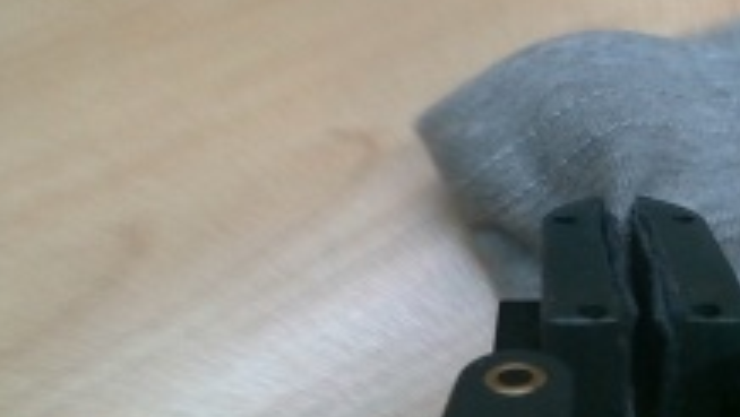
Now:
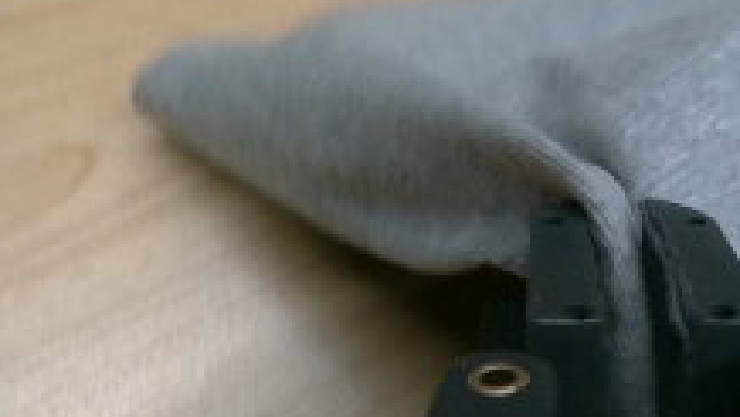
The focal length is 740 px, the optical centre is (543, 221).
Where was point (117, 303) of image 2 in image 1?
[405, 333]
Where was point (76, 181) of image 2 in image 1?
[358, 177]
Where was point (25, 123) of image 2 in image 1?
[305, 108]
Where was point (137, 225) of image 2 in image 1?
[425, 233]
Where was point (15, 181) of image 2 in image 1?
[295, 178]
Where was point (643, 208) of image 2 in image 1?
moved
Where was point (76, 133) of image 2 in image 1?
[357, 119]
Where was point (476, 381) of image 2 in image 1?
on the gripper
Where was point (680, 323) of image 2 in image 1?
on the gripper
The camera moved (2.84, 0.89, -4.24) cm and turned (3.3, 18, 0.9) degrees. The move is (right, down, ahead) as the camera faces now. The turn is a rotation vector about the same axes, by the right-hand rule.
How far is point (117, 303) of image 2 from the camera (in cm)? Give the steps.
Same point in image 1: (405, 333)
Lens distortion: small
Corrected for the turn = (405, 333) rotated by (-3.3, -18, -0.9) degrees = (139, 398)
Parallax in y = 398 - 303 = 95 px
Pixels from centre = 398 - 221 = 177 px
Depth = (focal length × move down - pixels from centre × move ahead) / parallax = (740 × 0.89 - 177 × (-4.24)) / 95 = (658.6 - (-750.48)) / 95 = 1409.08 / 95 = 14.8 cm
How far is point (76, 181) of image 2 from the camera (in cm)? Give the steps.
Same point in image 1: (358, 177)
Lens distortion: small
Corrected for the turn = (358, 177) rotated by (-3.3, -18, -0.9) degrees = (80, 222)
Parallax in y = 222 - 181 = 41 px
Pixels from centre = 222 - 221 = 1 px
Depth = (focal length × move down - pixels from centre × move ahead) / parallax = (740 × 0.89 - 1 × (-4.24)) / 41 = (658.6 - (-4.24)) / 41 = 662.84 / 41 = 16.2 cm
